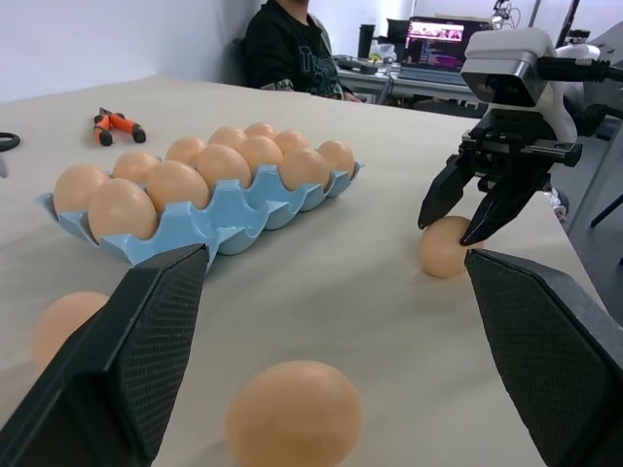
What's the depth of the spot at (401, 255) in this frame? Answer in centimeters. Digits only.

28.8

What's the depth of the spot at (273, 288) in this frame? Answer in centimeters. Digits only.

25.1

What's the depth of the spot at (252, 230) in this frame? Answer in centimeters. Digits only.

26.0

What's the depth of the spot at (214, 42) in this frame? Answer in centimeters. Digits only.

107.3

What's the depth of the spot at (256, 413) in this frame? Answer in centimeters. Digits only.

13.5

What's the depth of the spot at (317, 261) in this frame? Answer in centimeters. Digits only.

28.0

